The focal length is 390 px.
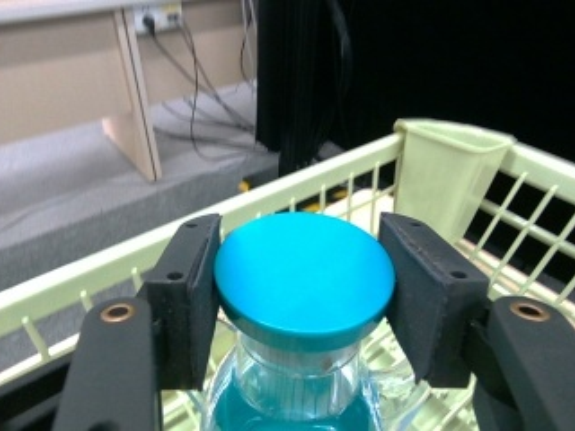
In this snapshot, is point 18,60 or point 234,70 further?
point 234,70

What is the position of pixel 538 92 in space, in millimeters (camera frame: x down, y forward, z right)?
(-259, 840, 526)

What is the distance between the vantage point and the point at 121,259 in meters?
0.220

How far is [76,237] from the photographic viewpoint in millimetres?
1363

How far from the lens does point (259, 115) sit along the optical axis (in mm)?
1390

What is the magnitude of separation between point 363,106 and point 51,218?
3.979ft

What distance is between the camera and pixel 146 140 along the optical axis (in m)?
1.520

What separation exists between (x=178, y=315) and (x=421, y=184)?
0.951 feet

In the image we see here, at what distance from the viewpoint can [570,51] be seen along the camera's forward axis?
770 mm

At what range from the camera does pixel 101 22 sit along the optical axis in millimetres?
1201

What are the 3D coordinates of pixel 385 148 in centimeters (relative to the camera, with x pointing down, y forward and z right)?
(-5.6, 32.9, 8.1)

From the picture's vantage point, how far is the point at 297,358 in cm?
7.5

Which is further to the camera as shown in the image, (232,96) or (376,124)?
(232,96)

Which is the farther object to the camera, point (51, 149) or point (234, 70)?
point (51, 149)

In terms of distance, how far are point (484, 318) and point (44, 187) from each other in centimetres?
185.6

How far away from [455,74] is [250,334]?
3.457ft

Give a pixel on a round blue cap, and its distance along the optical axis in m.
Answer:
[304,264], 0.086 m

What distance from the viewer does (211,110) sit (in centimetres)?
184.6
